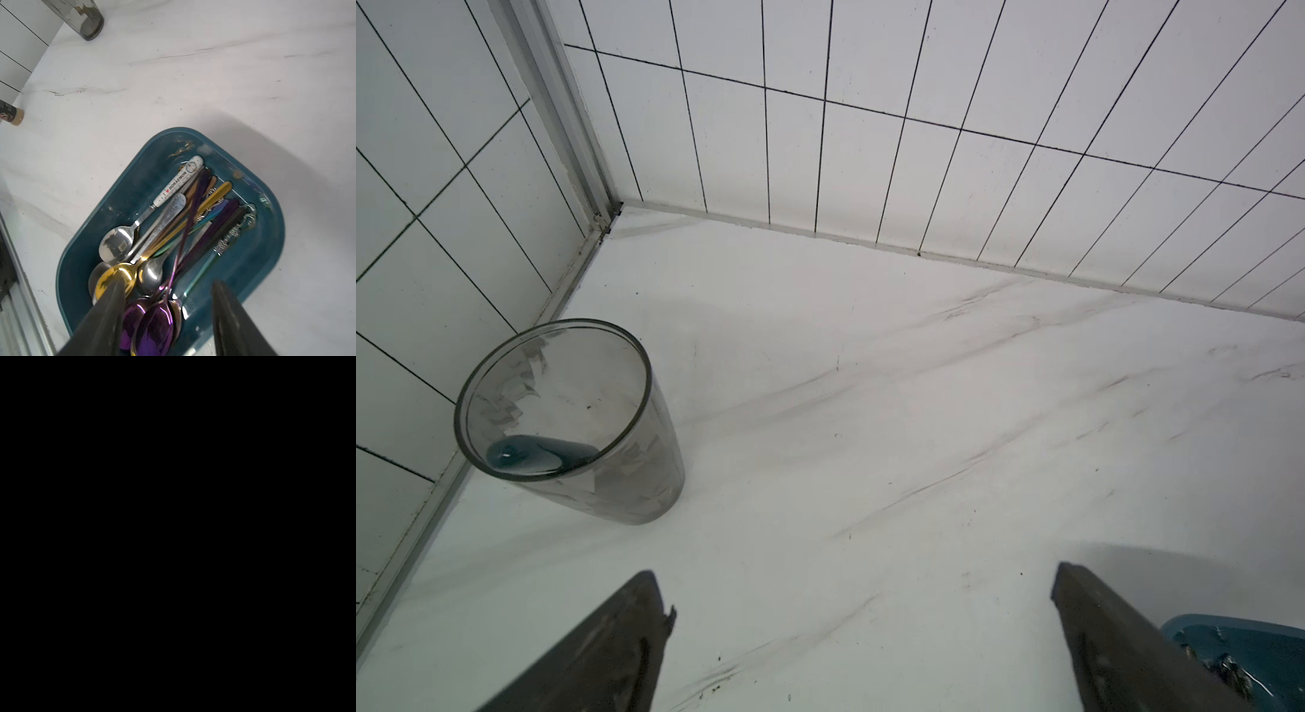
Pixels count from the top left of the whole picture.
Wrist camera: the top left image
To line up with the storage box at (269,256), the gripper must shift right.
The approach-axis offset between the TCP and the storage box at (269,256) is 5 cm.
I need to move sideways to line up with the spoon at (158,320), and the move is 1 cm to the left.
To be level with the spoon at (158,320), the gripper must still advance 7 cm.
